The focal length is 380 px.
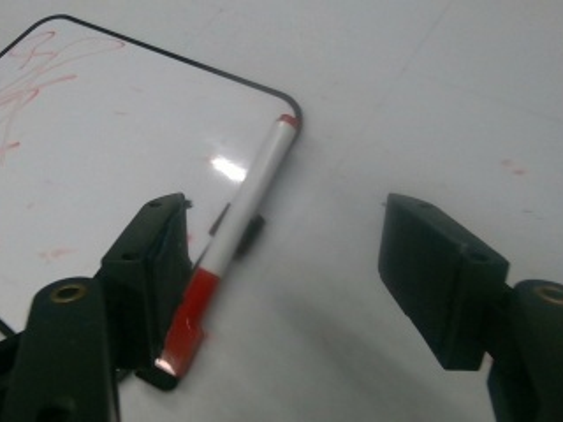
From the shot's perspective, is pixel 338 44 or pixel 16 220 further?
pixel 338 44

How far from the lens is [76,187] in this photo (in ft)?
0.58

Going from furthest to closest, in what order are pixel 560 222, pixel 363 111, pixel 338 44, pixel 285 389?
pixel 338 44 > pixel 363 111 > pixel 560 222 > pixel 285 389

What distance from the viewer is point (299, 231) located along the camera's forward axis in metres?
0.16

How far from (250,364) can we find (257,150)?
0.306 feet

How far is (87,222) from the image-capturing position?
169mm

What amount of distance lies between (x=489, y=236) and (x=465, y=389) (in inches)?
2.31

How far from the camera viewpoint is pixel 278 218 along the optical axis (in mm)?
166

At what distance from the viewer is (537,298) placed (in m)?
0.07

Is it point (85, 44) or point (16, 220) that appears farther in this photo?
point (85, 44)

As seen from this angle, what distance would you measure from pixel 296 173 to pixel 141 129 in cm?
8.4

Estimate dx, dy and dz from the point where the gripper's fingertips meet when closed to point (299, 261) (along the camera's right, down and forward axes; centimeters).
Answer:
(0.7, 1.2, 4.4)

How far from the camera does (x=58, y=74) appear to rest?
21.9 centimetres

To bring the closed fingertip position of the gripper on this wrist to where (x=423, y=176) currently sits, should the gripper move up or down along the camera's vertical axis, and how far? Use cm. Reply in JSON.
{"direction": "up", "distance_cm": 2.3}

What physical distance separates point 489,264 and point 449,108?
131 mm

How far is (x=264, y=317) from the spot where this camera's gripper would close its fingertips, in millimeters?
48

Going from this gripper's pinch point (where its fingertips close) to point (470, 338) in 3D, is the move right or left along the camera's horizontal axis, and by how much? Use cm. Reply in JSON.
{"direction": "right", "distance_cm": 3.8}

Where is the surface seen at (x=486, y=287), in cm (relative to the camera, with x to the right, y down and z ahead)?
(4.0, 1.5, 7.7)

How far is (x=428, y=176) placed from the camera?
0.556ft

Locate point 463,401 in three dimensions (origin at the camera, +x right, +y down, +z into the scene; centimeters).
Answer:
(6.0, 6.3, 12.9)

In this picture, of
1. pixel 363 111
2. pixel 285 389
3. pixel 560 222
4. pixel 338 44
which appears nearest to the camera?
pixel 285 389

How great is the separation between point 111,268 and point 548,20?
24.2 centimetres

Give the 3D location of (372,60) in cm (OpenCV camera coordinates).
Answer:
(4.7, -7.9, 20.4)

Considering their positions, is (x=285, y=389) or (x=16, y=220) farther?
(x=16, y=220)

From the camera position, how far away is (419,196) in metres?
0.17

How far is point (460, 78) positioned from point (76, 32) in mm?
229

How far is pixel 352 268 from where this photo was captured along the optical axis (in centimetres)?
15.3
